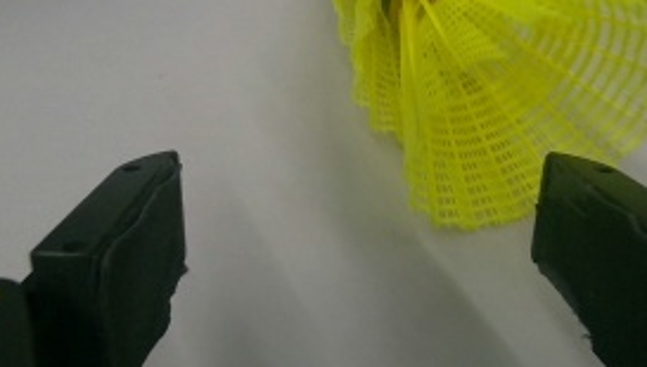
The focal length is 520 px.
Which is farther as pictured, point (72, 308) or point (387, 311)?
point (387, 311)

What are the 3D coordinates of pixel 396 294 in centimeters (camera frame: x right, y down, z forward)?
(1.7, 2.6, 12.1)

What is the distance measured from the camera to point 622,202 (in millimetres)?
76

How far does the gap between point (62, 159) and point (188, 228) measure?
0.140ft

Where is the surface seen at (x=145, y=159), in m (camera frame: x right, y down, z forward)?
(-0.031, -0.004, 0.089)

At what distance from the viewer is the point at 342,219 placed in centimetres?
13.2

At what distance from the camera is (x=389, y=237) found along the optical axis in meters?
0.129

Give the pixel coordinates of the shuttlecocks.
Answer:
(513,53)

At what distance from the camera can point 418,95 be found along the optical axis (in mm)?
122

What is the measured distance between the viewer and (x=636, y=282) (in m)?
0.072

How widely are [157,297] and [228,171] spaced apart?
61 millimetres

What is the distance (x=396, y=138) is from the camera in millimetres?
147

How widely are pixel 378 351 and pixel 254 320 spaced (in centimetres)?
2.8

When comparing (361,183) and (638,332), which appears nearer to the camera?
(638,332)

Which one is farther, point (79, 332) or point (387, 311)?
point (387, 311)

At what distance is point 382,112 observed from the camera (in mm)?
140

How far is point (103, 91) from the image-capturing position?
153mm

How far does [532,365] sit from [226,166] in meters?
0.087
